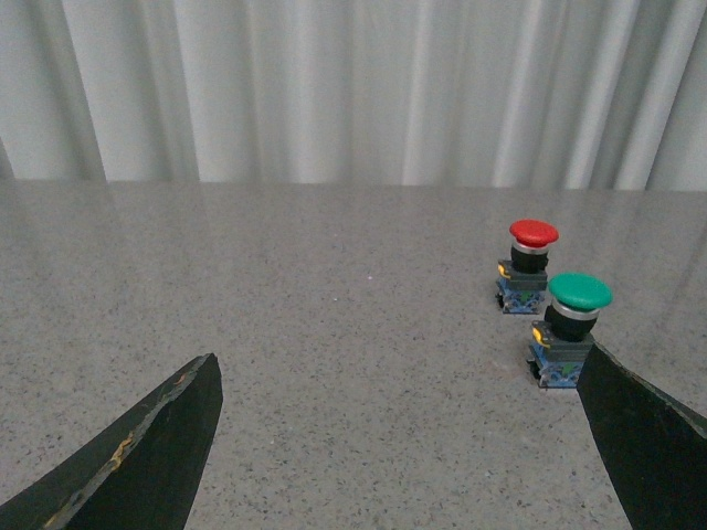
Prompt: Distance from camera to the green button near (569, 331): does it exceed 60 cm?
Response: No.

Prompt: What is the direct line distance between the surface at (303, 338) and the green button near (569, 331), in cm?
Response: About 19.4 cm.

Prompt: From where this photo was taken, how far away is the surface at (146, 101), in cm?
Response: About 65.2 cm.

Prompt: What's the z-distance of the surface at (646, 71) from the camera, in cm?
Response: About 63.4 cm.

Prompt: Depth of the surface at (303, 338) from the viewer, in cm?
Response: About 35.3 cm.

